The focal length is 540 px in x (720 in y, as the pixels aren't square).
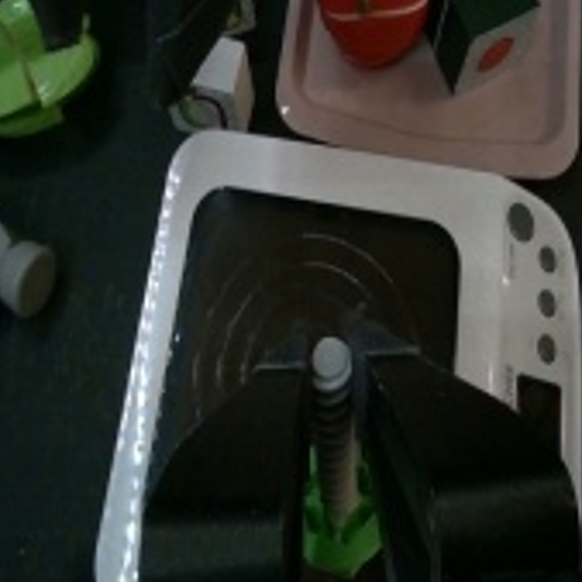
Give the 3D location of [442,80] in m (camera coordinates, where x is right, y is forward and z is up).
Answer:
(0.073, 0.253, 0.076)

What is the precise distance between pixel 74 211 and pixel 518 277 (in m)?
0.20

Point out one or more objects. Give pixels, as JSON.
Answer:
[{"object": "screw", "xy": [325, 411]}]

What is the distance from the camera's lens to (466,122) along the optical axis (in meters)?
0.25

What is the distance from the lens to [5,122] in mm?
251

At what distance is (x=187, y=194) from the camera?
221 mm

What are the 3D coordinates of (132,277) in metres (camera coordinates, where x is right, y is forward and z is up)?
(-0.071, 0.245, 0.005)

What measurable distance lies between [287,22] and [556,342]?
162 mm

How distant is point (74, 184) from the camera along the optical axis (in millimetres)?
257

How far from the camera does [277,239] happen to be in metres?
0.22

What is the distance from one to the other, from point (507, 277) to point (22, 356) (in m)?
0.21

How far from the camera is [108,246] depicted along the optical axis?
0.25 metres

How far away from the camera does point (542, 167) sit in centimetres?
23.4

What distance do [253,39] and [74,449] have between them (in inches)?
6.45

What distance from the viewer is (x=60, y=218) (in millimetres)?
254
